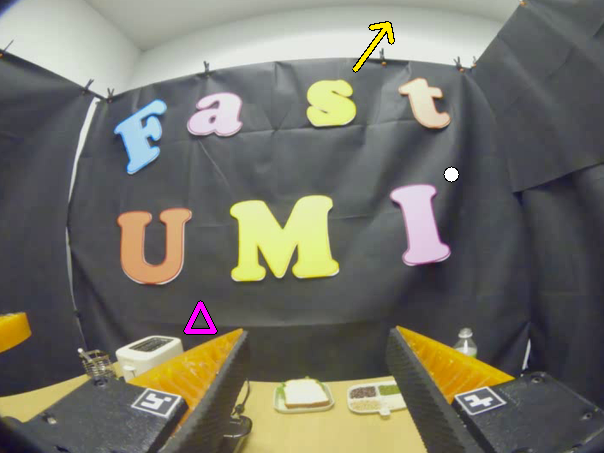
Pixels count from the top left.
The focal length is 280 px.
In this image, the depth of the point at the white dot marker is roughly 89.2 cm.
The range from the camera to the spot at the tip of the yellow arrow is 155.0 cm.
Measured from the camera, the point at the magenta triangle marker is 85.9 cm away.
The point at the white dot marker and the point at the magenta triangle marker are 106.1 cm apart.
